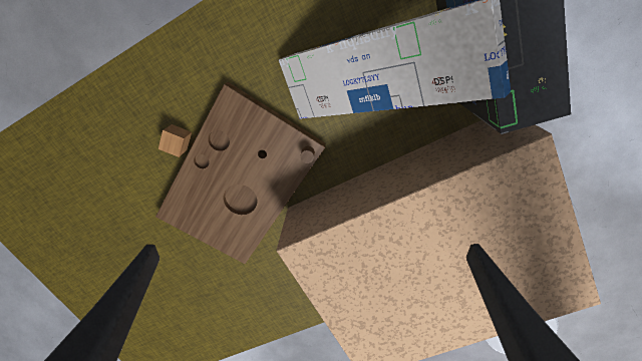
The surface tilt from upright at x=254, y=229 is 90 deg.
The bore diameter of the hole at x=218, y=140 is 0.023 m.
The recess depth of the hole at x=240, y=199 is 0.008 m.
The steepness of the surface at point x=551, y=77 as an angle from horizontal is 0 deg.
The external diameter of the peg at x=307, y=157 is 0.014 m.
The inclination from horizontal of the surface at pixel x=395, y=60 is 39 deg.
